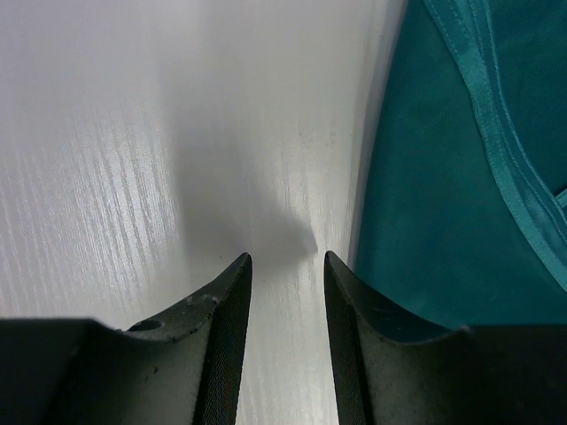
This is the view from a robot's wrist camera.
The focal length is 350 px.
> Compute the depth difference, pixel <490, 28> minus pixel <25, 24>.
That's about 1.5 inches.
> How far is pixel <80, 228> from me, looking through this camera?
Close to 5.2 inches.
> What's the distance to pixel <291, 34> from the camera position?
Pixel <291, 34> sits about 5.3 inches away.
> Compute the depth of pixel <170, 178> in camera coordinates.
Depth: 5.4 inches.
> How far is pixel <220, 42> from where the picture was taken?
It's roughly 5.0 inches from the lens.
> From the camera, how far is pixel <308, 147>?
I'd say 5.8 inches.
